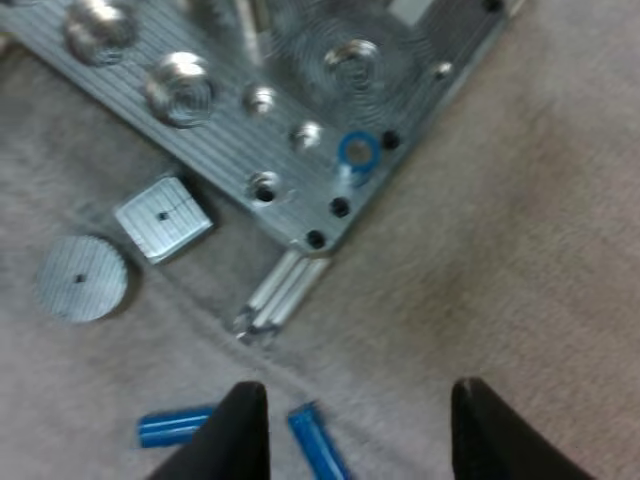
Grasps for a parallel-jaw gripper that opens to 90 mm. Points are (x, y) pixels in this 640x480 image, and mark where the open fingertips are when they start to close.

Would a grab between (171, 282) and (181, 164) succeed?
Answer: Yes

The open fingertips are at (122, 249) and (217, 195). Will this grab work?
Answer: No

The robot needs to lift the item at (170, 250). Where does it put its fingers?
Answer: [[134, 182], [206, 262]]

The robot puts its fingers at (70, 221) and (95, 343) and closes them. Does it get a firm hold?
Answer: Yes

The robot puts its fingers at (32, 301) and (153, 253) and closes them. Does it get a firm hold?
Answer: No

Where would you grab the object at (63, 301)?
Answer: [[89, 338], [97, 220]]

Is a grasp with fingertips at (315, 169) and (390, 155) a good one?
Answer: Yes

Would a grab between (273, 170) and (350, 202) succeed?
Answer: No

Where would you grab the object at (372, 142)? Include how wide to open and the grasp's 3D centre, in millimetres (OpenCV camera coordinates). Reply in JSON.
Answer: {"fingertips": [[315, 150], [392, 179]], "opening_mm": 42, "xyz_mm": [13, -43, 306]}

